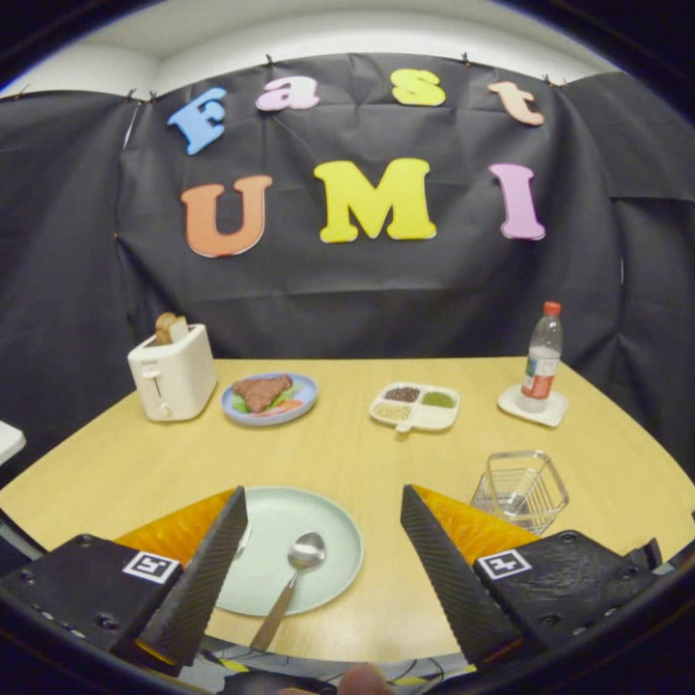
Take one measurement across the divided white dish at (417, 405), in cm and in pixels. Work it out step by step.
True size ≈ 15.8 cm
Edges: (370, 403), (458, 413)
Size in pixels = √((458 - 370)² + (413 - 403)²) = 89 px
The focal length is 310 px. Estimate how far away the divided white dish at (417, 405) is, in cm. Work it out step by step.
Depth = focal length · true size / size in pixels = 310 · 15.8 / 89 = 55.0 cm
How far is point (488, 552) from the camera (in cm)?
7.3
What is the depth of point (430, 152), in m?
0.723
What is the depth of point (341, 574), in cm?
21.7
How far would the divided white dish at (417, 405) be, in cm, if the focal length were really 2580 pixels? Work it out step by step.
Depth = focal length · true size / size in pixels = 2580 · 15.8 / 89 = 458.0 cm
